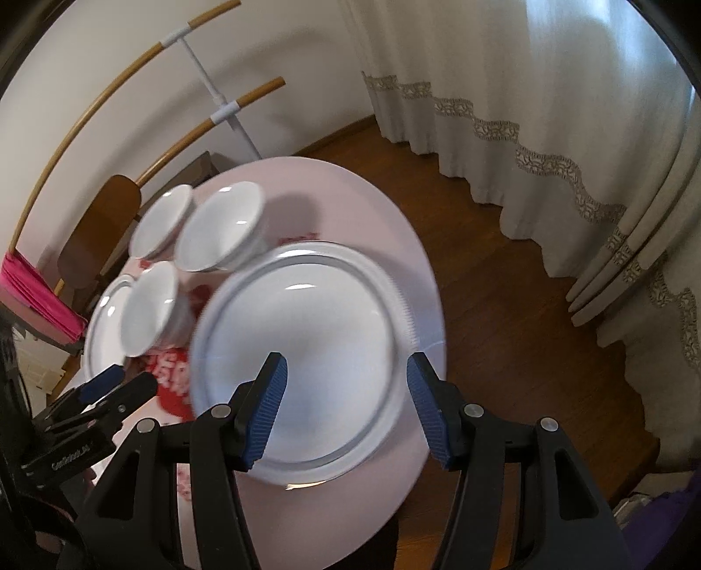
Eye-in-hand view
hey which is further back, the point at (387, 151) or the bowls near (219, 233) The point at (387, 151)
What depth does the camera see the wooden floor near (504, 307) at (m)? 0.834 metres
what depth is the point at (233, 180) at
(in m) 0.399 metres
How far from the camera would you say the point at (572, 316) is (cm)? 69.7 centimetres
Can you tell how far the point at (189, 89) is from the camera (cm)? 93.1 centimetres
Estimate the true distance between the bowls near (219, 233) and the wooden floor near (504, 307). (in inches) 35.6 inches
